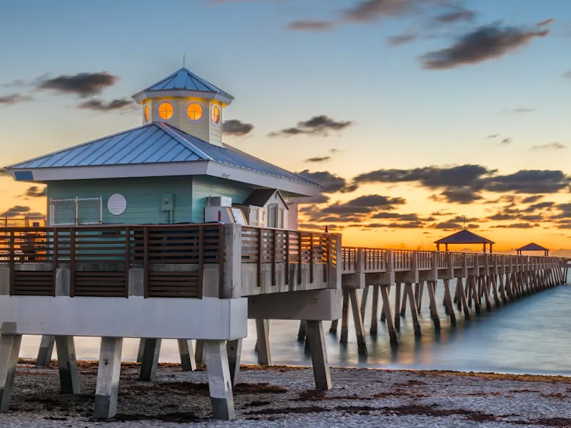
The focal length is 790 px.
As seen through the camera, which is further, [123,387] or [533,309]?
[533,309]

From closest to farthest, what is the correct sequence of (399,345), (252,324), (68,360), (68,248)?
(68,248)
(68,360)
(399,345)
(252,324)

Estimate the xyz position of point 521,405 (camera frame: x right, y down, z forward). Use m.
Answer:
(5.58, 4.53, 18.65)

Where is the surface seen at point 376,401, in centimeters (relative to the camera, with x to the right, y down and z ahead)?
(213, 439, 1849)

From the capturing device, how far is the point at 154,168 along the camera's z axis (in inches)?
731

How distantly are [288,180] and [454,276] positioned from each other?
28.2 meters

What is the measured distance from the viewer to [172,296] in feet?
47.9

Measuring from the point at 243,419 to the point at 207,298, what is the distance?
265cm

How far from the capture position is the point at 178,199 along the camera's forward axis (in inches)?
742

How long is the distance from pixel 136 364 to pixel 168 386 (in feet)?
23.6

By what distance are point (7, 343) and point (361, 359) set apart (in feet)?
64.8

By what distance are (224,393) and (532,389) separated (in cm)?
1122

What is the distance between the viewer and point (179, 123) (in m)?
22.7

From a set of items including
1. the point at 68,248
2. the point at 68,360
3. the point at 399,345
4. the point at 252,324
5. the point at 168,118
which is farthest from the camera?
the point at 252,324

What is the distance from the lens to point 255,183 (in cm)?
2062

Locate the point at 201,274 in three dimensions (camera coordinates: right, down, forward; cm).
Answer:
(-153, 110, 1437)

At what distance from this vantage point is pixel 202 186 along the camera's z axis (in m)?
19.1

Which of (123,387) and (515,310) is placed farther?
(515,310)

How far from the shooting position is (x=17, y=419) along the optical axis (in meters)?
15.0

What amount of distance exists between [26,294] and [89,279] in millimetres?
1500

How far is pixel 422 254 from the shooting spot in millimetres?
40228

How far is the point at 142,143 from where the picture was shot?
66.1ft

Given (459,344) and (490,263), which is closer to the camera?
(459,344)
